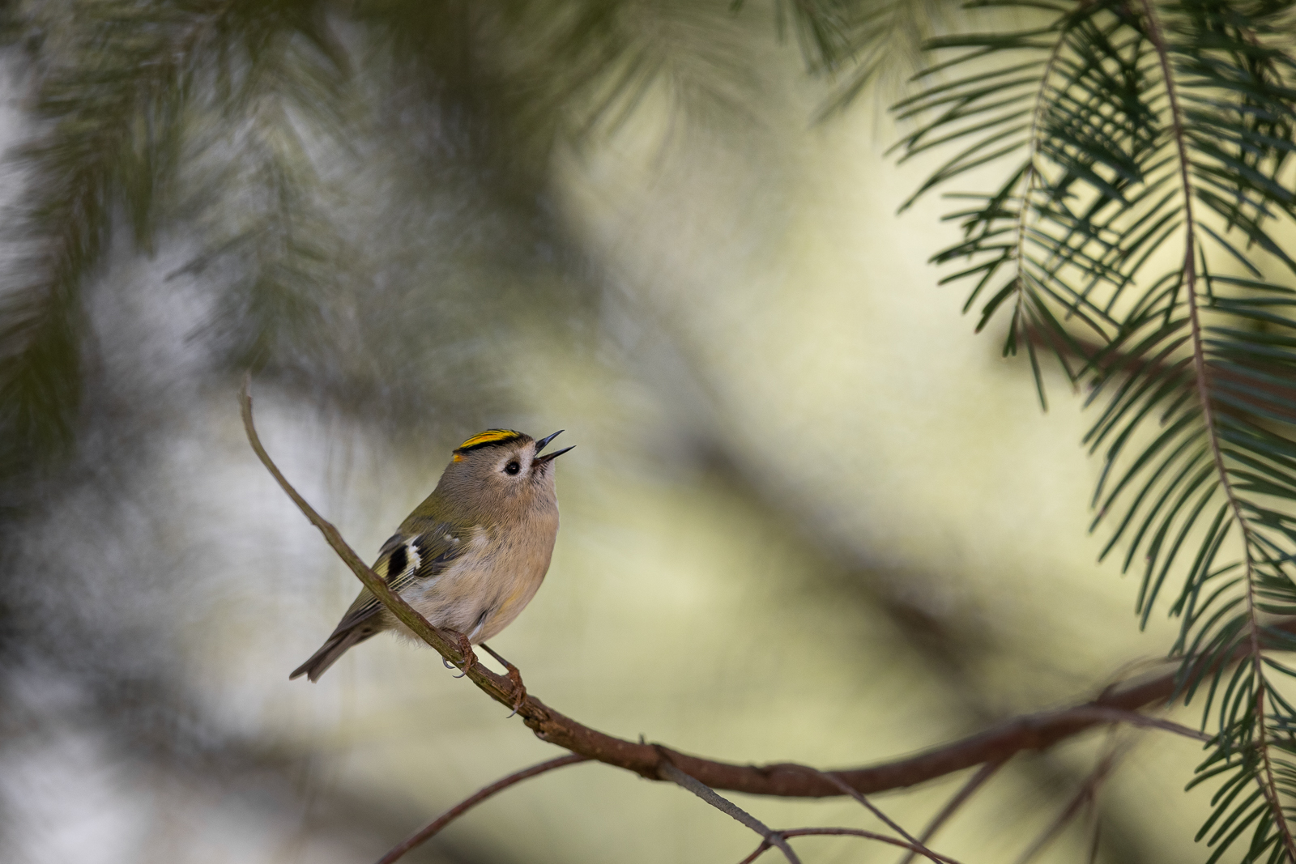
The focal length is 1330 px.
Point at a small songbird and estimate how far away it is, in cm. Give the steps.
Position in the image: (463, 548)
Endpoints: (313, 680), (567, 447)
Size in pixels = √((567 - 313)² + (680 - 447)²) = 345 px
Physical size ≈ 8.4 cm
Depth = focal length × physical size / size in pixels = 1330 × 8.4 / 345 = 32.4 cm
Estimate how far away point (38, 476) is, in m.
0.336
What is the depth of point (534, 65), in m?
0.347
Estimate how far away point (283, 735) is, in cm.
40.4
